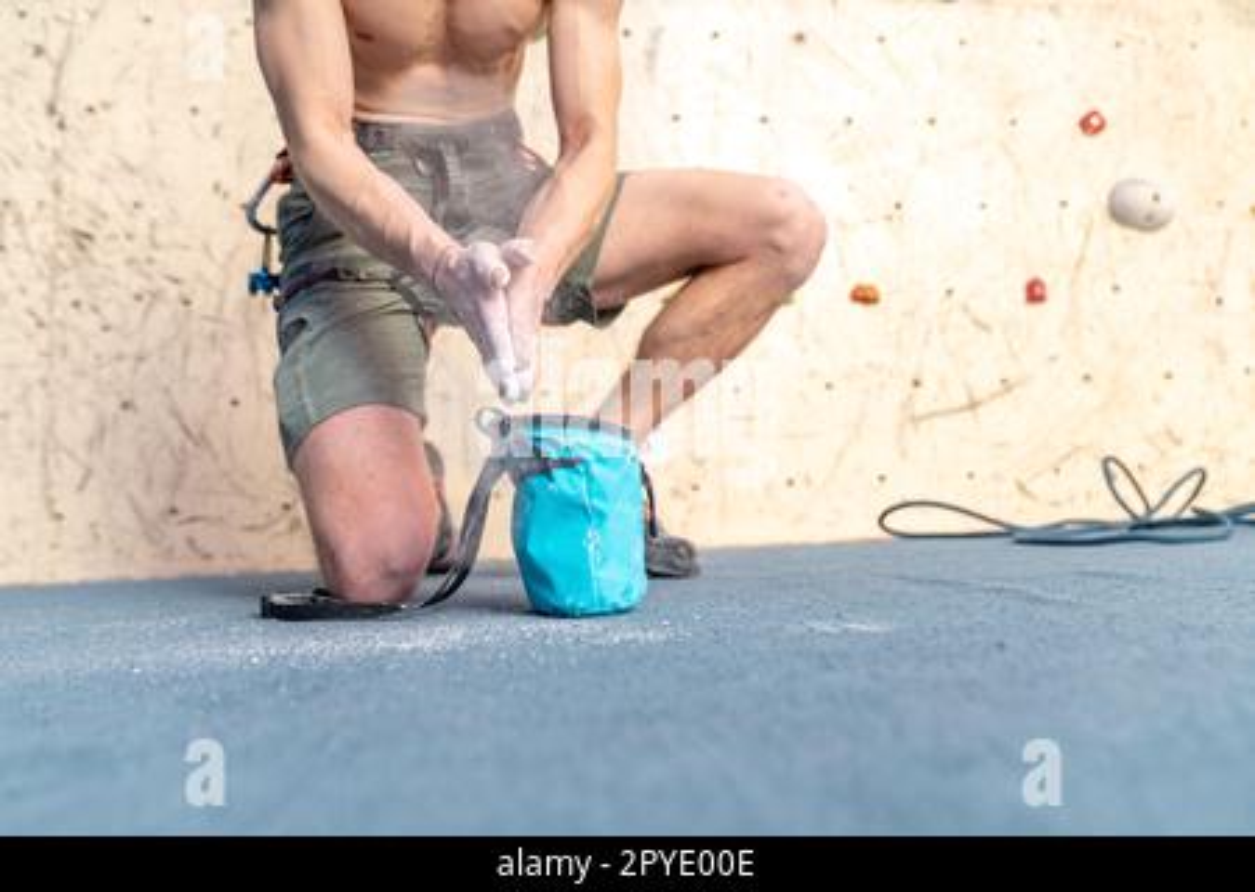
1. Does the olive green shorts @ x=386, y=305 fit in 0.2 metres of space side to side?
No.
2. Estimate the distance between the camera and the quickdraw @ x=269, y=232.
The range from the camera to the quickdraw @ x=269, y=232 is 2.14 metres.
